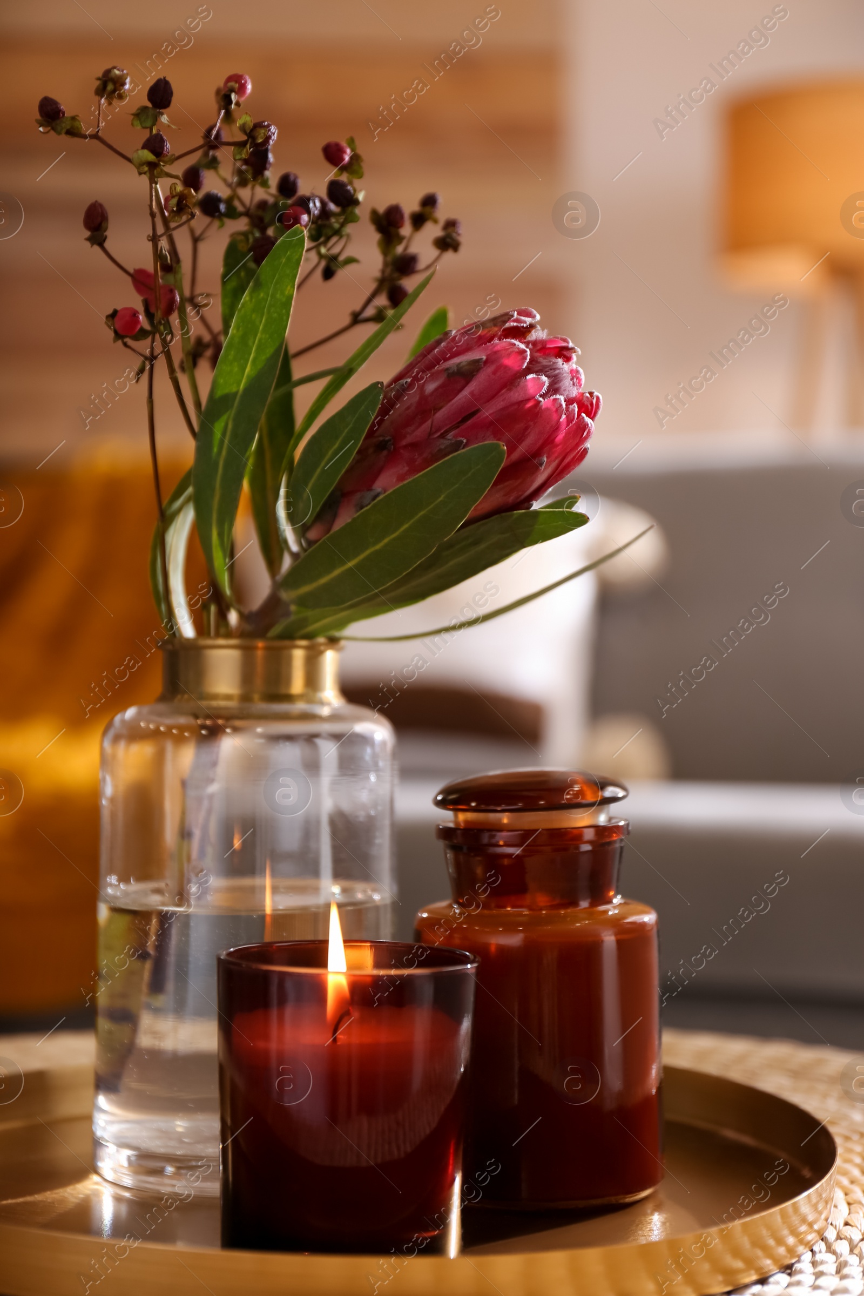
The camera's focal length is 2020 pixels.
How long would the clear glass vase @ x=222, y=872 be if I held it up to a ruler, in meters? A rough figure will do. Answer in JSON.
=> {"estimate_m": 0.21}
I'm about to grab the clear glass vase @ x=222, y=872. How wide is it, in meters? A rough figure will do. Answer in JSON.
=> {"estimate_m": 0.11}
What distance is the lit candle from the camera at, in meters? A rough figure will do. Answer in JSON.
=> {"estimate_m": 0.63}
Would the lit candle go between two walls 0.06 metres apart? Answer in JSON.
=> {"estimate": false}
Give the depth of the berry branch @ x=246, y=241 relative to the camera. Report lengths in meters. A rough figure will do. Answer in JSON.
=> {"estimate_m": 0.79}
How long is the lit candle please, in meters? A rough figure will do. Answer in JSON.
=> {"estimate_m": 0.11}
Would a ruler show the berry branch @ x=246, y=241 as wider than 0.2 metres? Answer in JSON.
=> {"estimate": false}
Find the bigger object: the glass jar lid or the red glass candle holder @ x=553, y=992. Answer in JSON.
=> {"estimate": "red glass candle holder"}
